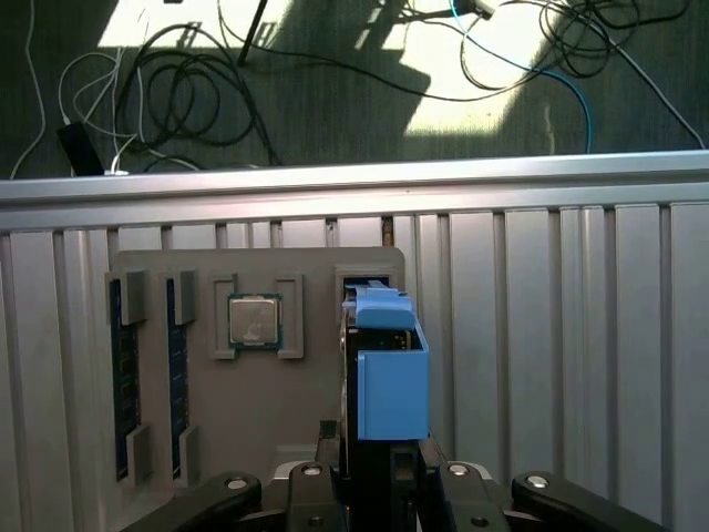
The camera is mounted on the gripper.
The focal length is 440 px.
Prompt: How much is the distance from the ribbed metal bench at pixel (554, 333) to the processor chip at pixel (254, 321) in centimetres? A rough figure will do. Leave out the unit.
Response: 21

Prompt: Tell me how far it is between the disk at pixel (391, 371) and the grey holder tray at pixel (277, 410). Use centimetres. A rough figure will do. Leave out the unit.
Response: 22

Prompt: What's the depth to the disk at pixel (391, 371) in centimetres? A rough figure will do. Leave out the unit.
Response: 12

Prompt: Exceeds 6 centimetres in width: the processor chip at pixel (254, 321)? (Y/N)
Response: N

